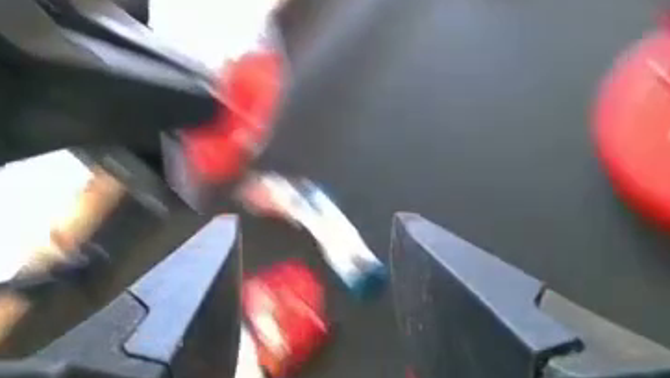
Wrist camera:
I'd like the distance from the camera to the surface at (572,125). I need it in cm. Format: JSON
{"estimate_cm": 45.4}
Is distance camera to the surface at (315,113) smaller than 90 cm? Format: JSON
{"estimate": true}
depth from camera for the surface at (78,141)
I need it in cm. Format: JSON
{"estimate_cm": 17.9}
